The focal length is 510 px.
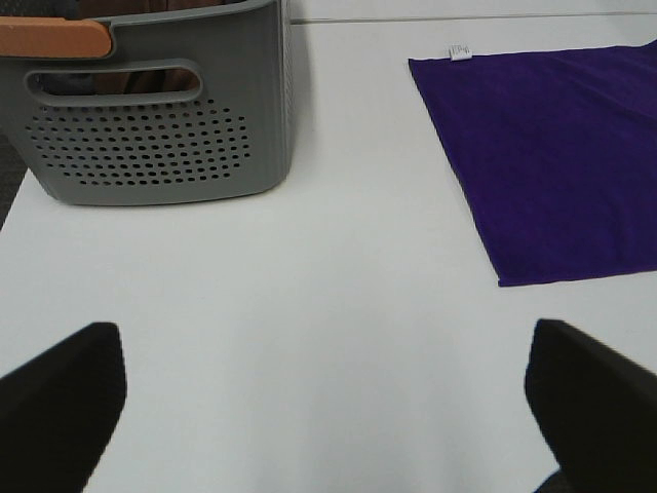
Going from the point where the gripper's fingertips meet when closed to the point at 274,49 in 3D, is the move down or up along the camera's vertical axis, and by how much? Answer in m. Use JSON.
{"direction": "up", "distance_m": 0.163}

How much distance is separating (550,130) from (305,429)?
0.404 metres

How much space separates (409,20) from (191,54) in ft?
1.385

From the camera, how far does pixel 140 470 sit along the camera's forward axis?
0.333 metres

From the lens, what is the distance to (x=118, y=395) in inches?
4.61

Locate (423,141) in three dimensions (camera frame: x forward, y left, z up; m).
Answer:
(0.539, -0.103, 0.088)

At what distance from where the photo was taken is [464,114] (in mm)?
567

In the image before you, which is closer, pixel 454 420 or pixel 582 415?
pixel 582 415

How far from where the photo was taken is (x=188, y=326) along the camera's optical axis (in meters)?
0.400

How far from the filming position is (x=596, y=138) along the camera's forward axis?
542 mm

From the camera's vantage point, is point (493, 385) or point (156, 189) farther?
point (156, 189)

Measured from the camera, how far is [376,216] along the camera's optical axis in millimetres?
473

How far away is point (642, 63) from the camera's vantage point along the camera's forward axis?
0.630 metres

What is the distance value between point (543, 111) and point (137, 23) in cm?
43.5

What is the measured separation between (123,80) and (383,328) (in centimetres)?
27.5

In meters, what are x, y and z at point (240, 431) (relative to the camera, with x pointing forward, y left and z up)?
(0.349, 0.059, -0.142)

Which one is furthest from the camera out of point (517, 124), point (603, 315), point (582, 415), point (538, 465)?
point (517, 124)

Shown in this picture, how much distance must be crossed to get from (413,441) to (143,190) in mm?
308

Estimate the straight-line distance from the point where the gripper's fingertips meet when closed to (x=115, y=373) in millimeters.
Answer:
48

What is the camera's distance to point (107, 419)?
0.111 metres

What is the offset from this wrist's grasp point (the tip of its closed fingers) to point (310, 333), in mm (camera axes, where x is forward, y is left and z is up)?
(276, 12, -54)

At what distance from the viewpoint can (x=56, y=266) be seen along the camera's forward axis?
1.425 ft

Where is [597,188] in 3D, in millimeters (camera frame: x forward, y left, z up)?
(497, -264, 35)

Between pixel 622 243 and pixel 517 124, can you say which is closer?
pixel 622 243

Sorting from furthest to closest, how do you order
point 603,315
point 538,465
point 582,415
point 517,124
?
1. point 517,124
2. point 603,315
3. point 538,465
4. point 582,415

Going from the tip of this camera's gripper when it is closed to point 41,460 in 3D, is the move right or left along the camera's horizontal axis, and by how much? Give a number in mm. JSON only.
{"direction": "left", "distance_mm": 49}

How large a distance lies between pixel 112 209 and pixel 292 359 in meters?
0.229
